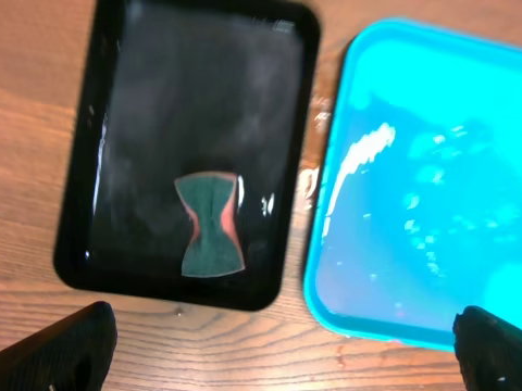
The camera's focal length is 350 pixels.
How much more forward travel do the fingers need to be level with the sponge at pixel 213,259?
18 cm.

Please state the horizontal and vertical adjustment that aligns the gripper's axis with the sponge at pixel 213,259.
6 cm to the left, then 11 cm down.

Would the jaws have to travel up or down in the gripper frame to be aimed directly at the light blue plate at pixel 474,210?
Down.

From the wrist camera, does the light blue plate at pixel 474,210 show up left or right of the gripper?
Right.

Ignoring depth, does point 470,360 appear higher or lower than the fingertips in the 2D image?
Lower.

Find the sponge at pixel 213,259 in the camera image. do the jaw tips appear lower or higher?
Lower.

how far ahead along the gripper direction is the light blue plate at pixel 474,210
25 cm.

